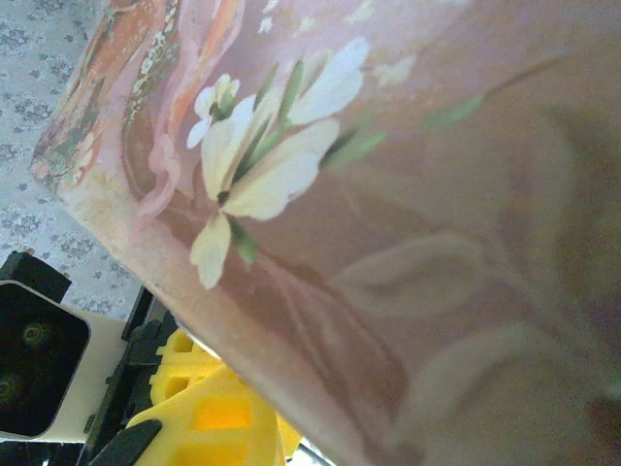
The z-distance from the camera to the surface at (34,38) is 607 mm.
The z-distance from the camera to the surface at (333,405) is 56 mm.
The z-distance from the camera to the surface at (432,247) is 56 mm.
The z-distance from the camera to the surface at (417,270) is 56 mm.
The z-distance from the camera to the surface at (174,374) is 138 mm.
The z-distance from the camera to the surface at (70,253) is 644 mm.
